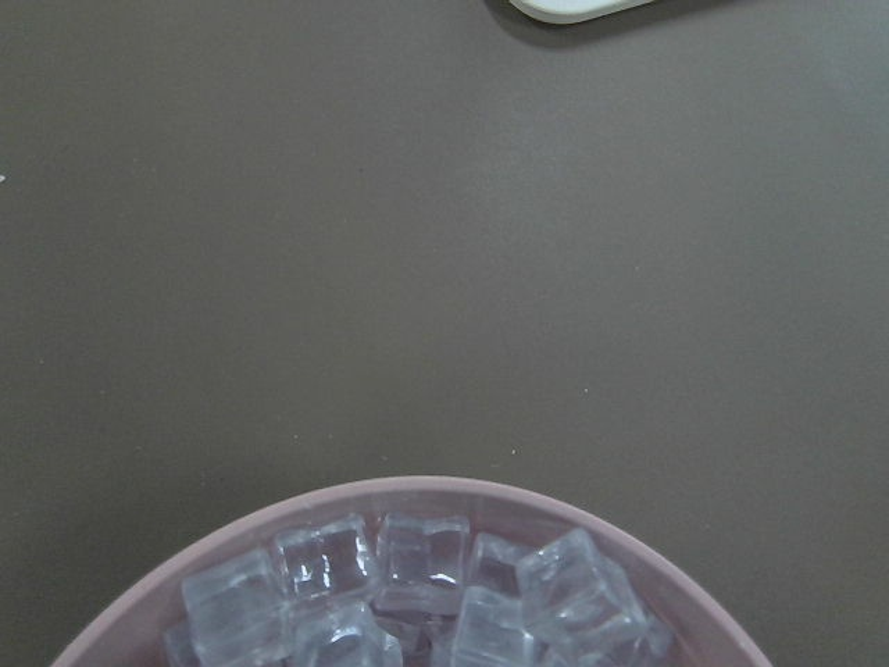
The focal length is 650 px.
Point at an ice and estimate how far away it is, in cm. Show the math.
Position in the image: (421, 552)
Edges: (418, 610), (424, 519)
Apparent size = √((424 - 418)² + (610 - 519)²) = 91 px
Real size ≈ 2.3 cm
Distance from the camera = focal length × real size / apparent size = 650 × 2.3 / 91 = 16.4 cm
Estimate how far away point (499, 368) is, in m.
0.275
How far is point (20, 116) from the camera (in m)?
0.300
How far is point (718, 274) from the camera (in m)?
0.300
